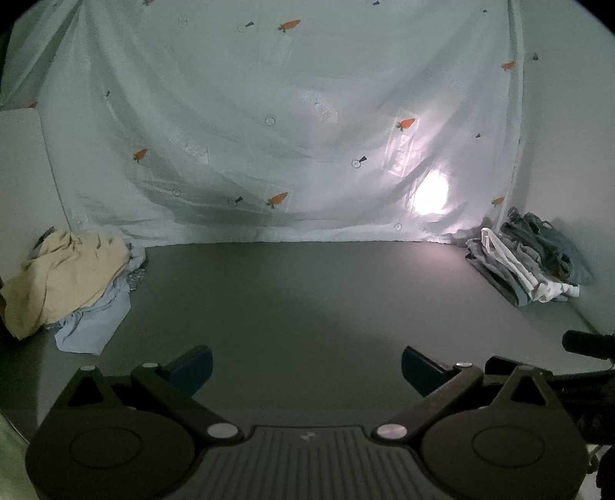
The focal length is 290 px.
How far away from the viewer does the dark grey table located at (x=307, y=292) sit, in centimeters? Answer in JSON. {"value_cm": 69.5}
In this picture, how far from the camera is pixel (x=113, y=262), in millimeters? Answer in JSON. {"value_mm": 619}
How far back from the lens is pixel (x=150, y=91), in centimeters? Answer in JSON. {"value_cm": 63.2}
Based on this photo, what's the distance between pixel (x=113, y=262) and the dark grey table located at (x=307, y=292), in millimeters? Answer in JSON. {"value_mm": 505}
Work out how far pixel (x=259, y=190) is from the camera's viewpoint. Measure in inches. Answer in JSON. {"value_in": 33.3}
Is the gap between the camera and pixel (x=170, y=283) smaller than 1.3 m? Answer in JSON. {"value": true}
